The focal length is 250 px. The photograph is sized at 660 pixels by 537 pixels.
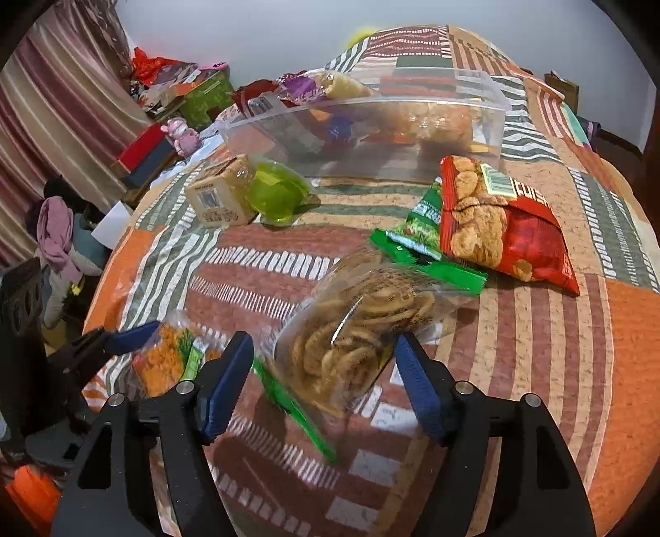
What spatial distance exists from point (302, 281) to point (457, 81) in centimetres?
37.0

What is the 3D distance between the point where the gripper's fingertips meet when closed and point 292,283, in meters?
0.05

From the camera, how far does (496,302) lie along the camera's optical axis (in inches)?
4.57

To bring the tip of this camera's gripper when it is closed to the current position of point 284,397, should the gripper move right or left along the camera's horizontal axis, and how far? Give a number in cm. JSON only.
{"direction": "left", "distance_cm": 1.9}

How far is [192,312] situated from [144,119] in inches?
72.31

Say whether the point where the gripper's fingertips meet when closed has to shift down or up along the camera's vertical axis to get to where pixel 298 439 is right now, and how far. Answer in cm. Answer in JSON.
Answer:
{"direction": "down", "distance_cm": 4.1}

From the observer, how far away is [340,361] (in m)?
0.10

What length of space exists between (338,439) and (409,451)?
0.03 meters

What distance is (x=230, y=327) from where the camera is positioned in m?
0.16

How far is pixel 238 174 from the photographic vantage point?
0.20 meters

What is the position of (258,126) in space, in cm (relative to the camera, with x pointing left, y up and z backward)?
(6.0, 13.9, -20.5)

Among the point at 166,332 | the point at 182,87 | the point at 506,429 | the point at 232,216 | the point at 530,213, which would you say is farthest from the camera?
the point at 182,87

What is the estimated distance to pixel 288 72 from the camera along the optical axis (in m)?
1.27

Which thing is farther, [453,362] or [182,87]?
[182,87]

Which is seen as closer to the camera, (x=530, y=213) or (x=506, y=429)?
(x=506, y=429)

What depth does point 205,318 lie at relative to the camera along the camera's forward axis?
17.6 centimetres

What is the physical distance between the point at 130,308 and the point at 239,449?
0.21m

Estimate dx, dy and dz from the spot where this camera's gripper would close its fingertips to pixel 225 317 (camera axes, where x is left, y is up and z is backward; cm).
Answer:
(7.0, 0.6, -4.1)

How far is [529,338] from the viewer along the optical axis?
0.10 m

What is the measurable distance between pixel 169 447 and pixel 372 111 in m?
0.21

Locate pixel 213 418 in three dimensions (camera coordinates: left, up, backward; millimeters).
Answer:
(33, -44, -63)

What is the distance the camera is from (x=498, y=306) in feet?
0.38

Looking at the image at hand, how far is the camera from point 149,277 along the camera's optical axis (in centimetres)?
23.9

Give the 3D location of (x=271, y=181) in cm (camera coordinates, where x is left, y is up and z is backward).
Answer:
(4.1, 7.4, -19.1)

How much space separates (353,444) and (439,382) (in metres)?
0.05

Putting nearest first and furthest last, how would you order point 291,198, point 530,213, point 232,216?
point 530,213
point 291,198
point 232,216
